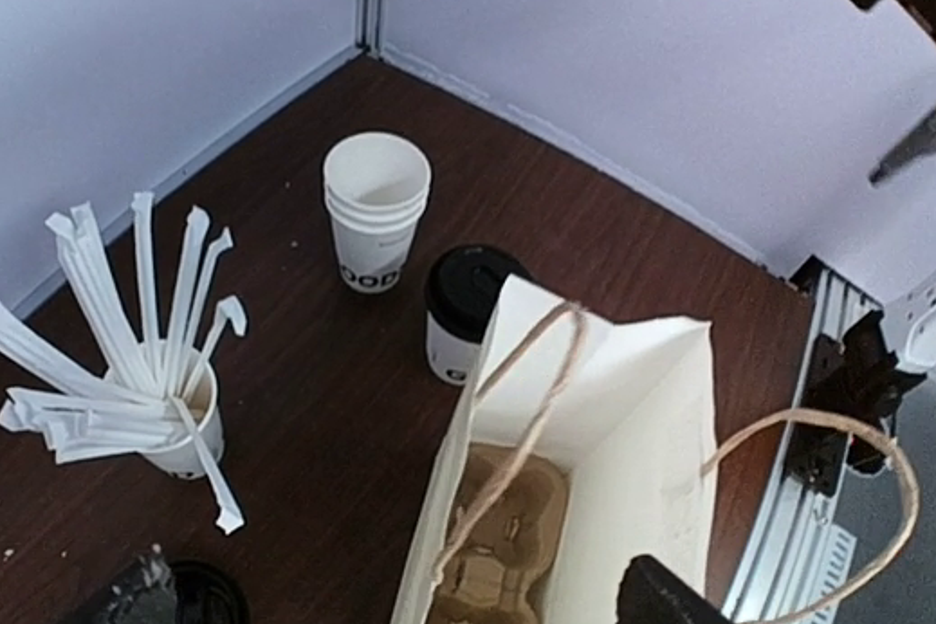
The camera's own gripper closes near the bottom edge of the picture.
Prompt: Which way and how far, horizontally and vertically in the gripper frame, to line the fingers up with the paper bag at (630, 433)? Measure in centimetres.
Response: right by 13.3 cm, then down by 12.6 cm

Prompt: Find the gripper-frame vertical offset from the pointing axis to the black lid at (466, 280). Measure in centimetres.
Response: down by 10.4 cm

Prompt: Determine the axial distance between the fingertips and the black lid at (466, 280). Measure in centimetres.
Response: 35.8 cm

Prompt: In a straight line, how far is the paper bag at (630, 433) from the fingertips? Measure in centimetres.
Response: 26.9 cm

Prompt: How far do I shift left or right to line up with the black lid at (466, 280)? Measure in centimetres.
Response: right by 5.2 cm

